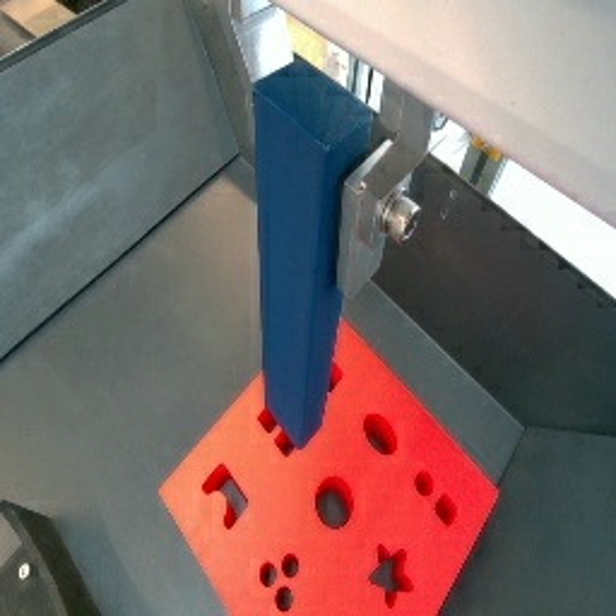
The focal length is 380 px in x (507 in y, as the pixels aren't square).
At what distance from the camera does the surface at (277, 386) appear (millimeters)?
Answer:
198 mm or so.
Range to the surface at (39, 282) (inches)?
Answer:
Around 18.3 in.
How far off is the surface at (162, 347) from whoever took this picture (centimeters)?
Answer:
The camera is 46.5 cm from the surface at (162, 347).
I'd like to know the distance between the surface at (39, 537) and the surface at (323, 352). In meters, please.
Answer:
Approximately 0.332 m.
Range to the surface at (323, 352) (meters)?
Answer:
Approximately 0.172 m.
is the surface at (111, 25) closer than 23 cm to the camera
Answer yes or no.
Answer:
No
